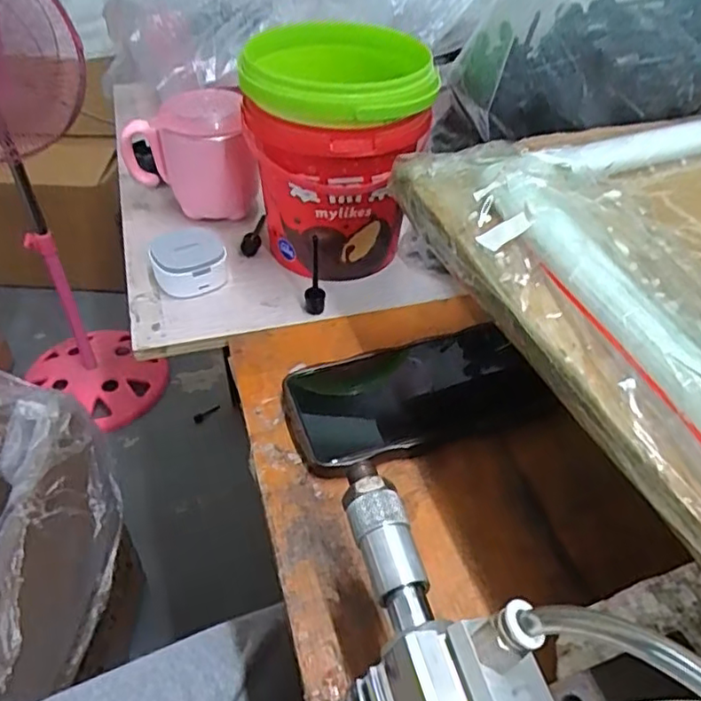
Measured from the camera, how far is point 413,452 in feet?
1.18

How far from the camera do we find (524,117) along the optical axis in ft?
1.28

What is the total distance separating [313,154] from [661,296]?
24.4 cm

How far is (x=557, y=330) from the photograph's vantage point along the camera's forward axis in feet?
0.81

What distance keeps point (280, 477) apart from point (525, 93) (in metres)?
0.28

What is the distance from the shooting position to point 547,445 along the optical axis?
36.5 centimetres

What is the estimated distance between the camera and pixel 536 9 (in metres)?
0.43

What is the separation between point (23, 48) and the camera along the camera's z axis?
0.98 m

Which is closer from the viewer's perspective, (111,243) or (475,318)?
(475,318)

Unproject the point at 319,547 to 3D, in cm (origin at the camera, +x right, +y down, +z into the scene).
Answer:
(-1.6, 10.2, 32.0)

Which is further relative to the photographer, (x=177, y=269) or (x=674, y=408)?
(x=177, y=269)

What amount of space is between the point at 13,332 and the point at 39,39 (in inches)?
29.24

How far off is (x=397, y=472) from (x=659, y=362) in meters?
0.17

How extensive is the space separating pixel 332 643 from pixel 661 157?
11.96 inches

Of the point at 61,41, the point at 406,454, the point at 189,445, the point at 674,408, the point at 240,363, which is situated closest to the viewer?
the point at 674,408

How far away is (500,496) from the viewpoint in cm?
34.6

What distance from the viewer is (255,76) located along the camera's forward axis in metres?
0.39

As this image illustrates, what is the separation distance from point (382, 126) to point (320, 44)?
0.378 feet

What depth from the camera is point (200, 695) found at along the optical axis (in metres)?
0.41

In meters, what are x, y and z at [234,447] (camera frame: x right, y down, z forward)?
(-0.235, 0.197, 1.255)

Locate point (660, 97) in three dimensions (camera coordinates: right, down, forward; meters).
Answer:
(0.196, -0.160, 0.391)

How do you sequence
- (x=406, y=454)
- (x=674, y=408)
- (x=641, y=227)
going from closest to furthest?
(x=674, y=408) → (x=641, y=227) → (x=406, y=454)

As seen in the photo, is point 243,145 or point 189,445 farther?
point 189,445
